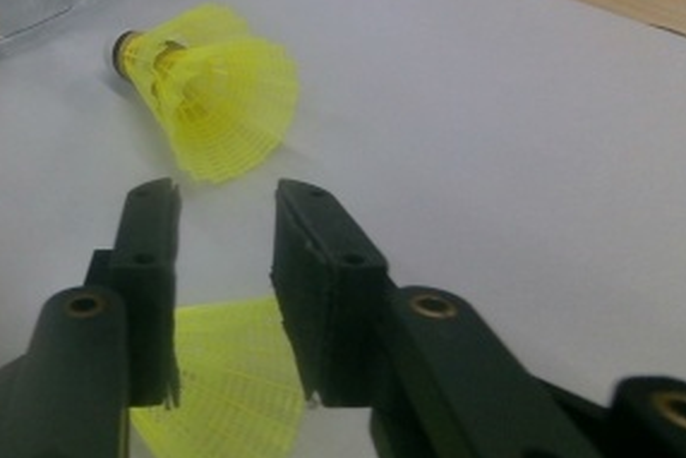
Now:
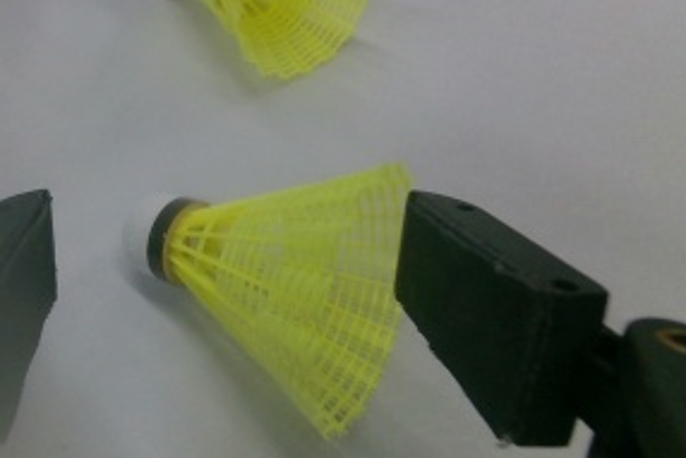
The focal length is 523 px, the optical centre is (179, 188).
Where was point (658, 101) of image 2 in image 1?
[531, 220]
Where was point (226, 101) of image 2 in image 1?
hidden
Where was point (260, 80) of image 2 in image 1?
[195, 180]
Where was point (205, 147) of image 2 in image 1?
hidden
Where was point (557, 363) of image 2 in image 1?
on the gripper
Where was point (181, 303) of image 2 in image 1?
hidden
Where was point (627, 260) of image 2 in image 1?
hidden
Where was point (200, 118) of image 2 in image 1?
hidden
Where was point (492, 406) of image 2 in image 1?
on the gripper
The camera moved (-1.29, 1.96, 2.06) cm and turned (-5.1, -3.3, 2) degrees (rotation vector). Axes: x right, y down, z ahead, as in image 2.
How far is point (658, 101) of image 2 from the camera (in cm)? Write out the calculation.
Match in image 1: (531, 220)
Lens distortion: small
Corrected for the turn = (531, 220) rotated by (5.1, 3.3, -2) degrees = (577, 160)
Disparity in x = 577 − 658 = -81 px
Pixels from centre = 577 − 179 = 398 px
Depth = (focal length × move right − pixels from centre × move ahead) / disparity = (523 × (-1.29) − 398 × 2.06) / (-81) = (-674.67 − 819.88) / (-81) = -1494.55 / (-81) = 18.5 cm
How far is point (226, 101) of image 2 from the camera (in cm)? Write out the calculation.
Match in image 1: hidden, so can't triangulate
Depth ≈ 21.0 cm
